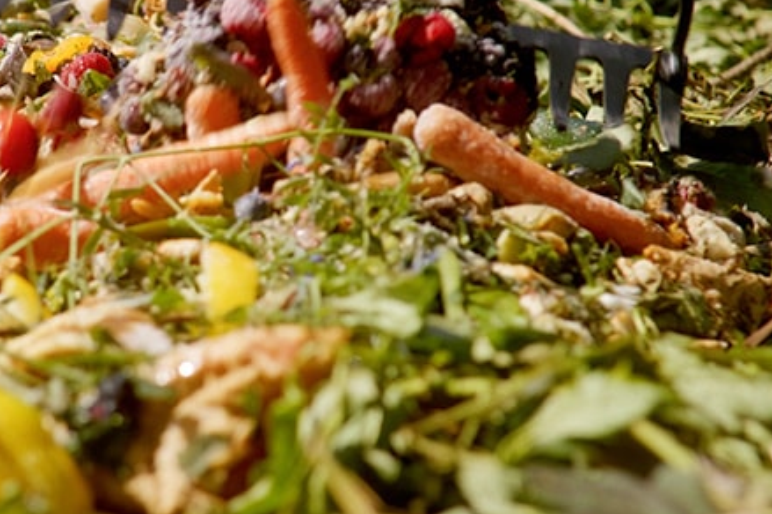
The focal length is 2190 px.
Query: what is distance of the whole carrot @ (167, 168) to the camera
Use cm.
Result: 104.2
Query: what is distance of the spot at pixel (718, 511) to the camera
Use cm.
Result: 78.2
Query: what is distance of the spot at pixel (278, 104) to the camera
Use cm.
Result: 108.2
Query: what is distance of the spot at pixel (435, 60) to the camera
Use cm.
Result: 108.3
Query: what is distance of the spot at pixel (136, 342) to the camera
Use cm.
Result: 88.8
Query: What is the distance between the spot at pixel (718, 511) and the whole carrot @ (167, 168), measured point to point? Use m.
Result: 0.356
